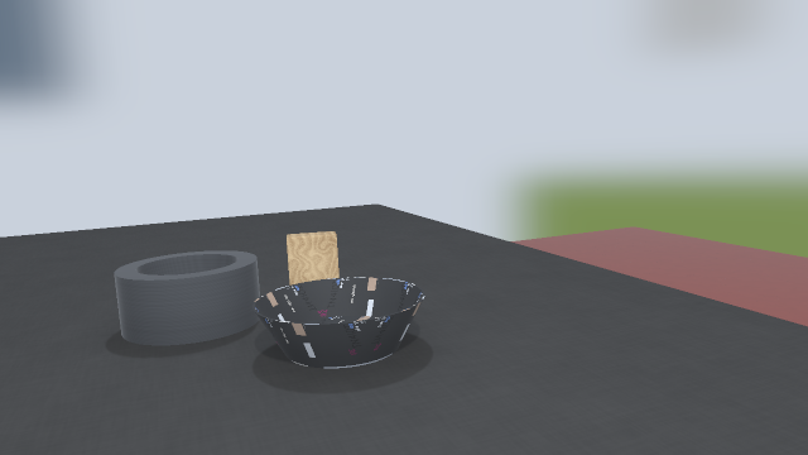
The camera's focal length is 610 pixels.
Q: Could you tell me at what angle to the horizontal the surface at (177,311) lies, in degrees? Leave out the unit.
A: 90
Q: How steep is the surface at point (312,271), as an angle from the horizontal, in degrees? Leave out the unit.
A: 90
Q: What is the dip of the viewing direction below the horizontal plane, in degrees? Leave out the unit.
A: 9
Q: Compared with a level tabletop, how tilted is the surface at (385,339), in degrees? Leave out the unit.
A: 61
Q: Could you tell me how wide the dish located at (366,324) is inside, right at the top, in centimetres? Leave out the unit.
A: 11.2
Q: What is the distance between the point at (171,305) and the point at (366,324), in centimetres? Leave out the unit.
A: 15.9
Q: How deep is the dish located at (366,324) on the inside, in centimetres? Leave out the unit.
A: 2.6
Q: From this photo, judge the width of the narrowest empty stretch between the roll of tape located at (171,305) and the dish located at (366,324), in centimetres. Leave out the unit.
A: 3.4
